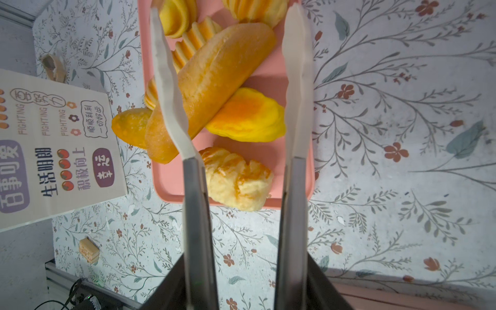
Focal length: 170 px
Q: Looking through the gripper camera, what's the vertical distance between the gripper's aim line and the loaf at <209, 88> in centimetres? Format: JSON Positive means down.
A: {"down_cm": -6.1}
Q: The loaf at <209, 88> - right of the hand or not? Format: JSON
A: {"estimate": false}
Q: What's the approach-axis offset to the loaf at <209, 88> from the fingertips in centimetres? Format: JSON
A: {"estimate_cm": 12.0}
